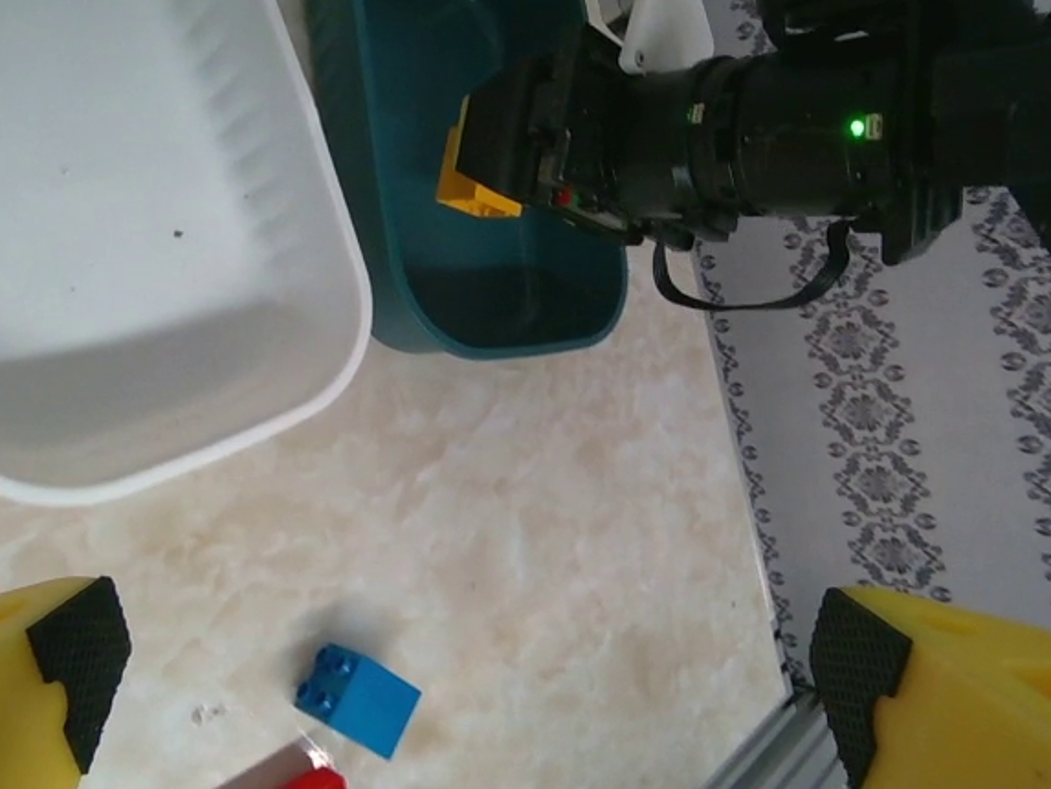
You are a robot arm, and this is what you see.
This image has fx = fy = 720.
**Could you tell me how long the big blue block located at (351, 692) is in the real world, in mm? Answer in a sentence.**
From one end to the other, the big blue block located at (351, 692) is roughly 47 mm.

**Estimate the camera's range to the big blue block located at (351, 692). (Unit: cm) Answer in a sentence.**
The distance from the camera to the big blue block located at (351, 692) is 30.8 cm.

